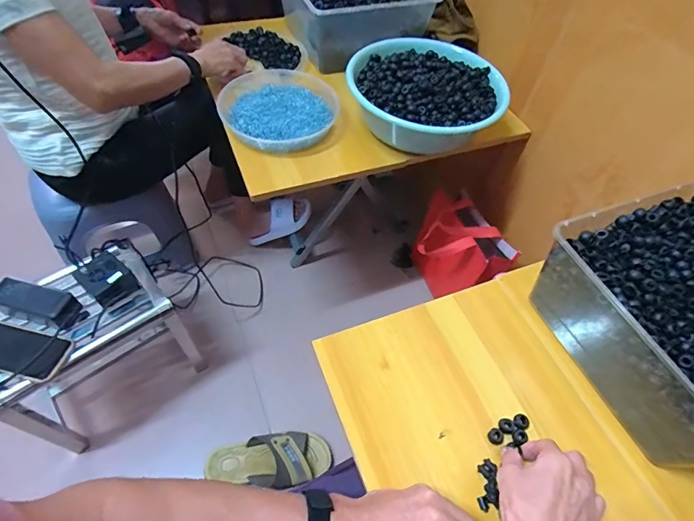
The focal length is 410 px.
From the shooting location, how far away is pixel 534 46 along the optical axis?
2.380ft

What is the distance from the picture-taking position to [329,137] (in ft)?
2.497

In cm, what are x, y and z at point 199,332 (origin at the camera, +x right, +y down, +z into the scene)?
(-35.5, 17.4, 98.6)

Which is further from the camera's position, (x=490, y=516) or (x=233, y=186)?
(x=233, y=186)

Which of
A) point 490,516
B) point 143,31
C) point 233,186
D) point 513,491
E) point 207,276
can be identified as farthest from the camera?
point 233,186

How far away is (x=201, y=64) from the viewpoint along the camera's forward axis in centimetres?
72.6

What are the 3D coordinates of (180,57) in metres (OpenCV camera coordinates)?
(-0.282, -0.342, 0.691)

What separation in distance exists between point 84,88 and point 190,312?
0.554 m

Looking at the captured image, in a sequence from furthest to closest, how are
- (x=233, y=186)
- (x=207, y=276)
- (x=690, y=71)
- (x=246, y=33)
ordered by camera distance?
(x=233, y=186) > (x=207, y=276) > (x=246, y=33) > (x=690, y=71)

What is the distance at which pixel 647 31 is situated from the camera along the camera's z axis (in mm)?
556

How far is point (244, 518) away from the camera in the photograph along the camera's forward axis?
1.157 feet

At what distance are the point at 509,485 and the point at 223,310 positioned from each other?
775 mm

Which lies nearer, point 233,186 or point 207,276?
point 207,276

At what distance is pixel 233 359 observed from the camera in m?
0.976

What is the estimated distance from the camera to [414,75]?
69.1cm

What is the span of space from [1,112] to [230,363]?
63.3 cm

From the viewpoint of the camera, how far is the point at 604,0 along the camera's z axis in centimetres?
59.3

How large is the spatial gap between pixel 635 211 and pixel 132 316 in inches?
30.95

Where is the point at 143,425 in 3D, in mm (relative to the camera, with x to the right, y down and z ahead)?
(-429, 347, 861)

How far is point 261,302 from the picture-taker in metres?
1.064

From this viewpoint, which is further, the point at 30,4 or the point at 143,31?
the point at 143,31

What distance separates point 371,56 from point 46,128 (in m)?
0.553

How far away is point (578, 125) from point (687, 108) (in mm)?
179
